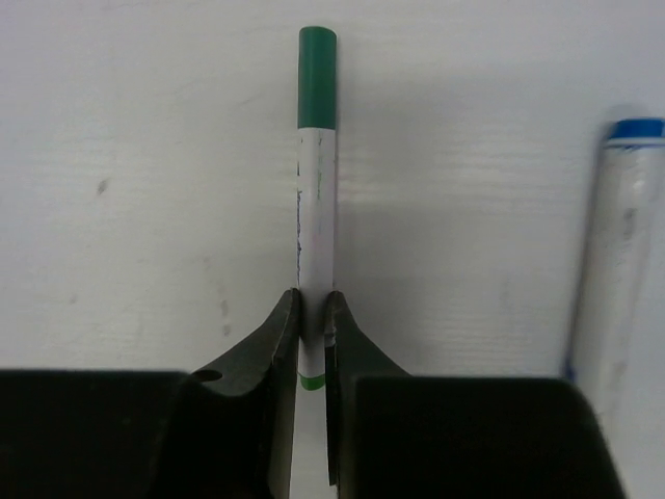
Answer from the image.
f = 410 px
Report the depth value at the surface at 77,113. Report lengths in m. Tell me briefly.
Depth: 0.155 meters.
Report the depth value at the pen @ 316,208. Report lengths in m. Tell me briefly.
Depth: 0.134 meters.
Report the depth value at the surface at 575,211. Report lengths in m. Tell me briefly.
Depth: 0.134 meters.
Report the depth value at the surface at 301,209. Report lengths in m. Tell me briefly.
Depth: 0.135 meters.
